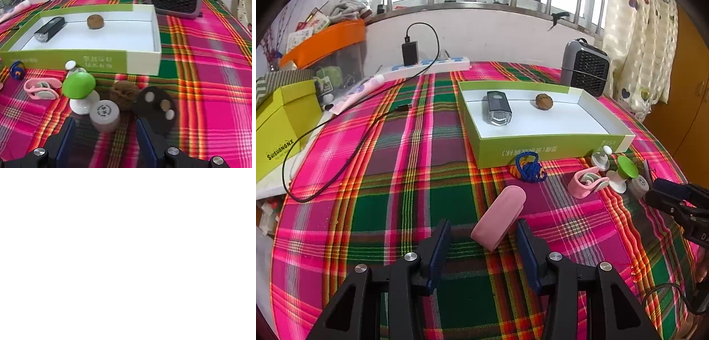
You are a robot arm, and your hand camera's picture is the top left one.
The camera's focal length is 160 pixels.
Tell me which of the small white-lidded jar at pixel column 105, row 114 and the pink clip at pixel column 41, row 88 sits nearer to the lens.
=> The small white-lidded jar.
Measure the width of the small white-lidded jar at pixel column 105, row 114 from the image.
=> 0.026 m.
Can you measure the pink clip at pixel column 41, row 88 to the walnut at pixel column 123, row 94?
=> 0.091 m.
I'd like to know the distance between the small white-lidded jar at pixel column 105, row 114 and the black disc at pixel column 154, row 107.
=> 0.044 m.
Checking: how far is the walnut at pixel column 123, row 94 from my camera right now?
=> 0.142 m.
